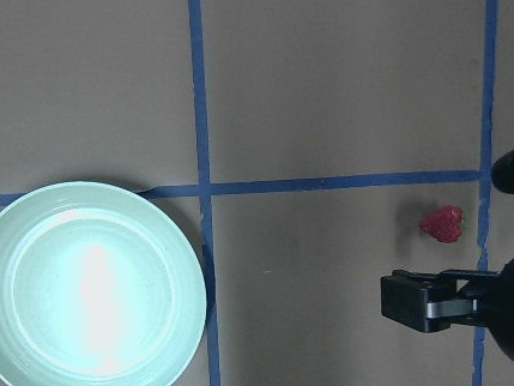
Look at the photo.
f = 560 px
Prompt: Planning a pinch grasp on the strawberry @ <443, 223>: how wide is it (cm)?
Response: 3 cm

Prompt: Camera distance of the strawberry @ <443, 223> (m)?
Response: 0.45 m

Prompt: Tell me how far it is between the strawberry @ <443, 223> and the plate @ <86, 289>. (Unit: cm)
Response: 30 cm

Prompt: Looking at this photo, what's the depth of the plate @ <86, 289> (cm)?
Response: 48 cm

